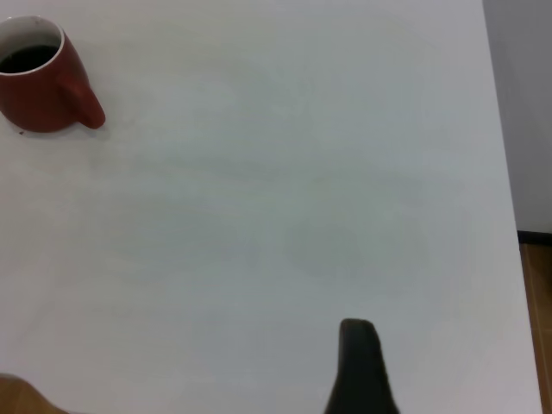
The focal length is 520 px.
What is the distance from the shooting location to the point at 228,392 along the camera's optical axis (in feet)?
1.501

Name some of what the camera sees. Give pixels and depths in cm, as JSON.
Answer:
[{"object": "cup", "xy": [39, 87], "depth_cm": 50.9}]

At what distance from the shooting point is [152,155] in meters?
0.560

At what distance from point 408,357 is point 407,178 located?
191mm

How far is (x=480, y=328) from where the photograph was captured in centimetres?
49.9

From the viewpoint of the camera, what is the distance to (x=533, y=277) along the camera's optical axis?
152.9 cm

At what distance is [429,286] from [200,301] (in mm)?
222

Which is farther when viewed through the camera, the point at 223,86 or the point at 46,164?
the point at 223,86

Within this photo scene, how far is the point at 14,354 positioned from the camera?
18.09 inches

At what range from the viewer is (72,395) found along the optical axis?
1.469 feet

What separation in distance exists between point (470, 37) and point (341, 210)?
31.2cm

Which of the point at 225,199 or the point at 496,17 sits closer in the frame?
the point at 225,199

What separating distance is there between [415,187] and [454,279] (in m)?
0.107

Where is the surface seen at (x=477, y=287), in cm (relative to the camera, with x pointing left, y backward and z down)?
(-20.2, -51.8, 7.5)

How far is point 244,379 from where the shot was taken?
0.463 meters

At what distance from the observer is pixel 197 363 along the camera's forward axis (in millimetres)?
466

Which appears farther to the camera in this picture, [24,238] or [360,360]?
[24,238]

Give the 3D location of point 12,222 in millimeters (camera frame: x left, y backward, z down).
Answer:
(252, -515, 10)
